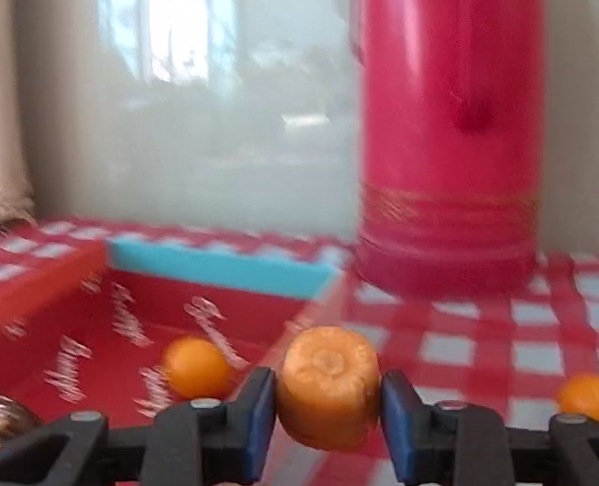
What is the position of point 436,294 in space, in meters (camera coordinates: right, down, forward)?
(0.099, 0.037, 0.388)

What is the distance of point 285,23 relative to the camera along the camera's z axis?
0.53 meters

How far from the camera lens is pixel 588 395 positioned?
0.23m

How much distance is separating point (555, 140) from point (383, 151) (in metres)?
0.20

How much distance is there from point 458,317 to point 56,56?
59.5 cm

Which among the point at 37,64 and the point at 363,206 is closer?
the point at 363,206

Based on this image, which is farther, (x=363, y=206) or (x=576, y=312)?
(x=363, y=206)

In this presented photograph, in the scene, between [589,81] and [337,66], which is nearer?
[589,81]

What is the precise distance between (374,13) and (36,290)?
0.967 feet

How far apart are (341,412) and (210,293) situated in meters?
0.23

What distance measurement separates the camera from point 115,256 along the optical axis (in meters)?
0.36

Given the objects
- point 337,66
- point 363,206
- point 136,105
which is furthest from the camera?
point 136,105

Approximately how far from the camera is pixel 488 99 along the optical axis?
1.095 feet

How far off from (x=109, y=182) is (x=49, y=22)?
238 millimetres

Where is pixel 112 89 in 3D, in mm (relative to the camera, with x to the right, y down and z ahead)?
(-230, -188, 628)

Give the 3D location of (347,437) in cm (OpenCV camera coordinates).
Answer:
(1.1, 4.4, 11.9)

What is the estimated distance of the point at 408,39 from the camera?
353 millimetres

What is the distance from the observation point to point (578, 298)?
37.4cm

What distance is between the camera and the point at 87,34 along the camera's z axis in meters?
0.62

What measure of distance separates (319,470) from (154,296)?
6.95 inches

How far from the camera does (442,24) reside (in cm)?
33.3

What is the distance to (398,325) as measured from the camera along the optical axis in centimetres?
35.9

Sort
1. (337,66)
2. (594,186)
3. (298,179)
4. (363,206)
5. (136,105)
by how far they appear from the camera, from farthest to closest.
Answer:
(136,105) → (298,179) → (337,66) → (594,186) → (363,206)
